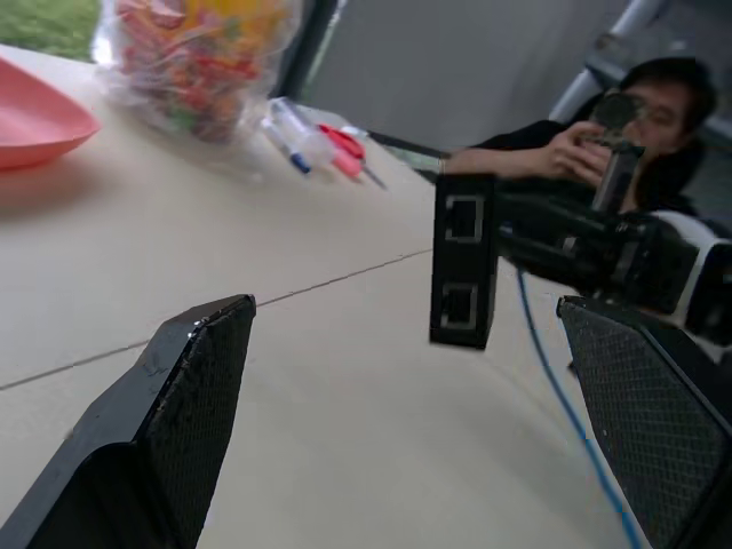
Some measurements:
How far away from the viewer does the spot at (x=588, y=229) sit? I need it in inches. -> The spot at (x=588, y=229) has a depth from the camera of 8.6 inches.
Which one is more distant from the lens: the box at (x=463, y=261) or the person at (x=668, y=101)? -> Comparing the box at (x=463, y=261) with the person at (x=668, y=101), the object at greater depth is the person.
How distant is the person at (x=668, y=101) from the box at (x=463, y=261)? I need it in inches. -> The box at (x=463, y=261) and the person at (x=668, y=101) sit about 41.8 inches from each other.
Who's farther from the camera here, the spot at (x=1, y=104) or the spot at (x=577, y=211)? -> As for the spot at (x=1, y=104) and the spot at (x=577, y=211), the farther away is the spot at (x=1, y=104).
